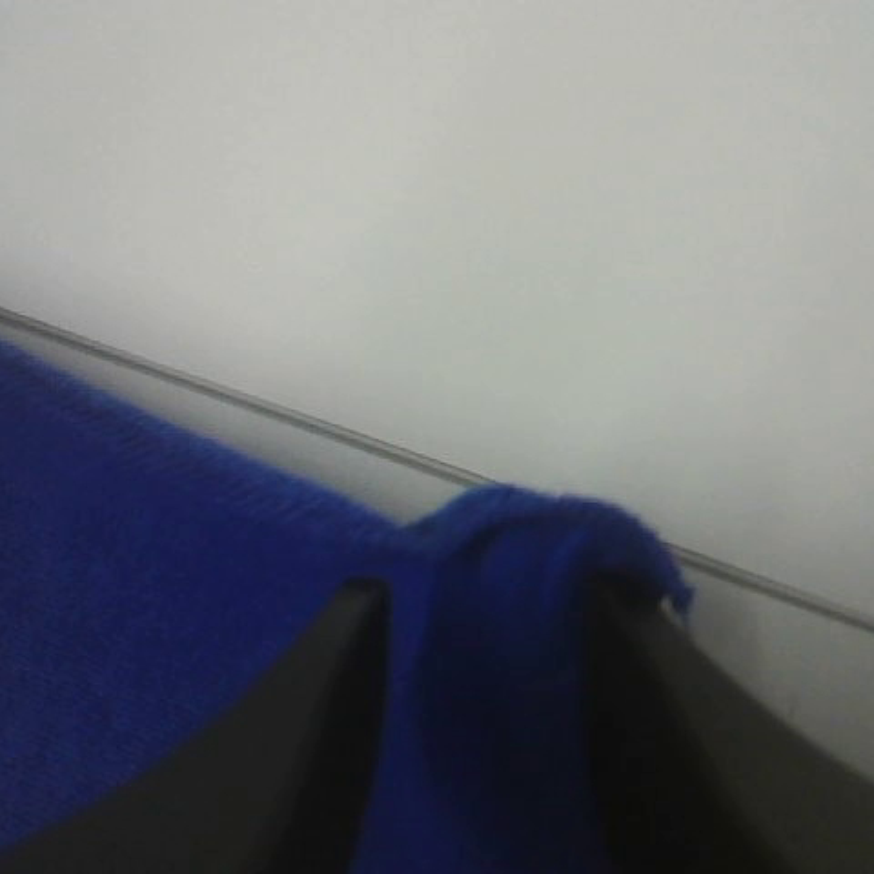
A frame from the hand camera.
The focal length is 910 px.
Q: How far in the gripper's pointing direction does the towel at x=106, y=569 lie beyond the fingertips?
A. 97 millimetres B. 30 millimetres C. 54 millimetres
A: C. 54 millimetres
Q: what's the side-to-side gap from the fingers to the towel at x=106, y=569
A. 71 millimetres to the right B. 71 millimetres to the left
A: B. 71 millimetres to the left
